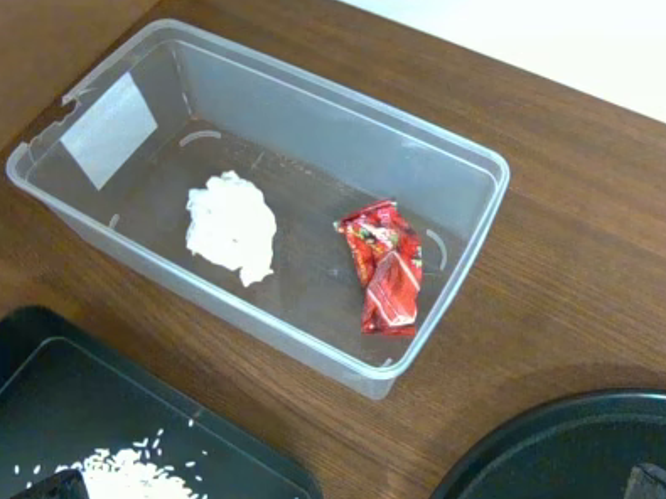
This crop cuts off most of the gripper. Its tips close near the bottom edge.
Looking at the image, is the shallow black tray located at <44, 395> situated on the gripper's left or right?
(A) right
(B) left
B
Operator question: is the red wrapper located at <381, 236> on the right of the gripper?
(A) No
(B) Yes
B
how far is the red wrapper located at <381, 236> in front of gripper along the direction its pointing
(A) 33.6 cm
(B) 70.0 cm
A
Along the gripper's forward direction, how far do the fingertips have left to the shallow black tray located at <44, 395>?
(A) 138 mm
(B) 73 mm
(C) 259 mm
C
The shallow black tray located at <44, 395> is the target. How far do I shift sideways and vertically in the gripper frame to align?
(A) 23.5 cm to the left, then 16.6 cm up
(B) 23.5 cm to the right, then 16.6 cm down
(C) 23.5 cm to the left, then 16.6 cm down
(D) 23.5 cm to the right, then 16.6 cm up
C
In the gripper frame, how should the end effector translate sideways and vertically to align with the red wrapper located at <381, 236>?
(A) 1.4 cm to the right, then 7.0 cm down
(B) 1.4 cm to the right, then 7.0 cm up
A
